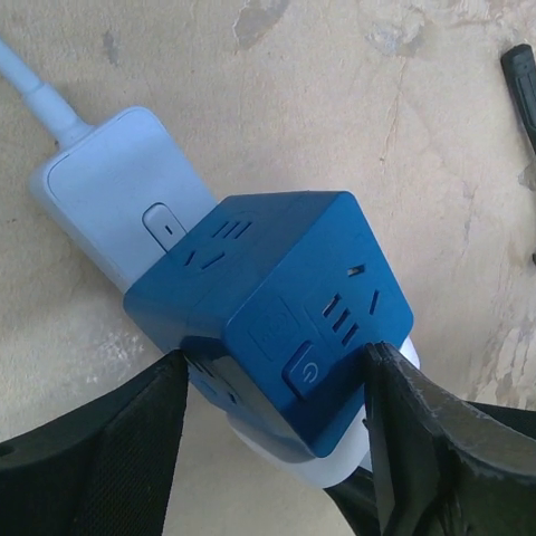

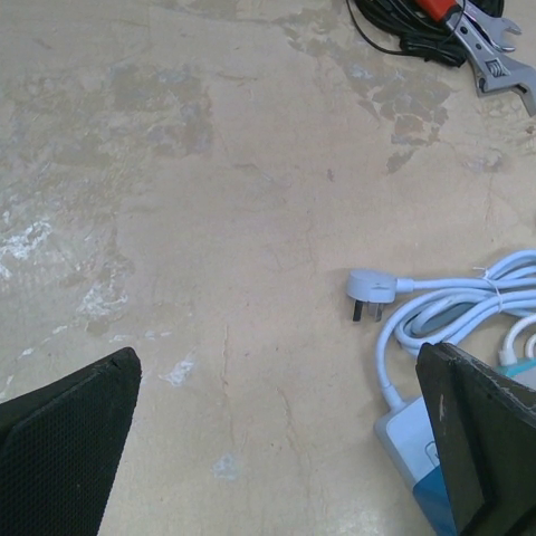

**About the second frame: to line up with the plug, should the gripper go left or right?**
right

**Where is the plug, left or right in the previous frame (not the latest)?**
left

